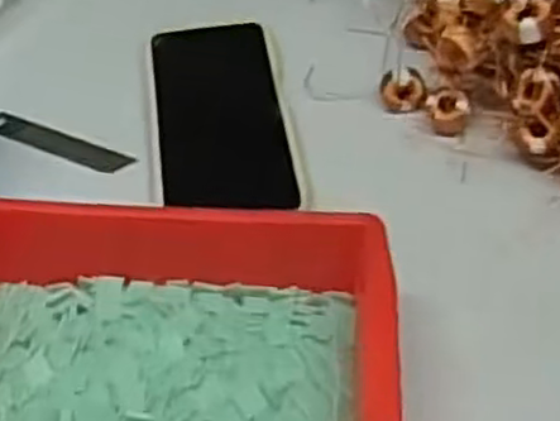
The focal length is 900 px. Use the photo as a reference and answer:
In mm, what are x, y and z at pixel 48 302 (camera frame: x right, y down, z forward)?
(-109, 43, 422)

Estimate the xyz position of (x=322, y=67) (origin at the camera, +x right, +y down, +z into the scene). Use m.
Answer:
(0.026, -0.088, 0.552)

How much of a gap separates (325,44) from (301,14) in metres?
0.04

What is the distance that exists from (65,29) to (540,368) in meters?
0.36

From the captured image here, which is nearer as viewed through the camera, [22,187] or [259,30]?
[22,187]

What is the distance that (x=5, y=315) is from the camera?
42.1 cm

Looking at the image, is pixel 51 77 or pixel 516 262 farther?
pixel 51 77

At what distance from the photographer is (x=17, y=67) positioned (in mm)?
571

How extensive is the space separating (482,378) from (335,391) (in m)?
0.07

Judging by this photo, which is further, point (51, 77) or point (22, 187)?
point (51, 77)

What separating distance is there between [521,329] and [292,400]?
0.388 ft

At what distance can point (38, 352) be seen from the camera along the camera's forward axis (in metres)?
0.40

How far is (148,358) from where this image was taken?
404 mm

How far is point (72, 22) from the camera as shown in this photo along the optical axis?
591mm

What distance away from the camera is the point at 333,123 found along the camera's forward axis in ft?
1.73

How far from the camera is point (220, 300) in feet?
1.39

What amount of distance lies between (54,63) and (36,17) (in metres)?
0.04

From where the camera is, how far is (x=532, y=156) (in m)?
0.48

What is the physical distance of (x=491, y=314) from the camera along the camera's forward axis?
0.44 metres

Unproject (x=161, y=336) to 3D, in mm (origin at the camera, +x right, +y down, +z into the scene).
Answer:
(-54, 56, 410)

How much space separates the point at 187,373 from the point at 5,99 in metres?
0.25
